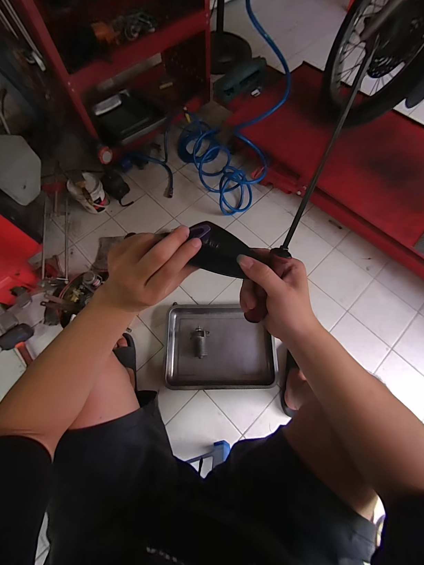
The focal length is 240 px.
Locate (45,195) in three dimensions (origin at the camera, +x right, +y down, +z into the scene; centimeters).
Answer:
(-70.3, -36.5, 99.6)

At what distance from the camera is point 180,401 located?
799mm

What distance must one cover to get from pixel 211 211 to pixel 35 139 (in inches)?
36.40

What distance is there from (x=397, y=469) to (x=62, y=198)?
1.210 metres

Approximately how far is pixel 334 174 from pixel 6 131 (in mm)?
1145

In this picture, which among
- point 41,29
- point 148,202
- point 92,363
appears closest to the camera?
point 92,363

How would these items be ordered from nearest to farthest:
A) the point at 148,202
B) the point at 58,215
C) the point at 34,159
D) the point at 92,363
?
the point at 92,363, the point at 34,159, the point at 58,215, the point at 148,202

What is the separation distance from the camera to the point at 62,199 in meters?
0.963

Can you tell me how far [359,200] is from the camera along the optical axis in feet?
3.004

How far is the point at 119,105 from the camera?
118.4 centimetres

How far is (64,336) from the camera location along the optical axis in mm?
305

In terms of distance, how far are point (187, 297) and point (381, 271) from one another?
0.797m

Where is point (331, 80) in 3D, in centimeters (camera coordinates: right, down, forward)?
(50.8, -85.7, 100.1)

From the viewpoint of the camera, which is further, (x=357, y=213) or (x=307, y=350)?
(x=357, y=213)

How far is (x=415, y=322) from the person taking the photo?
895 millimetres

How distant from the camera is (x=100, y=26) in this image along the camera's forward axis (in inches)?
34.63

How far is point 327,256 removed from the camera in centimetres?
100.8

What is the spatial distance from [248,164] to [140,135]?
1.687 feet

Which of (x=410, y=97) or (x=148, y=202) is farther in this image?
(x=148, y=202)

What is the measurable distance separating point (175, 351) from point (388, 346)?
30.66 inches

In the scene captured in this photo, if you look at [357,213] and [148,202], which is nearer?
[357,213]

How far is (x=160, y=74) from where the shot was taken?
126.4 cm

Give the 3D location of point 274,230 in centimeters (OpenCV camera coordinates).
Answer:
(27.7, -23.0, 104.2)
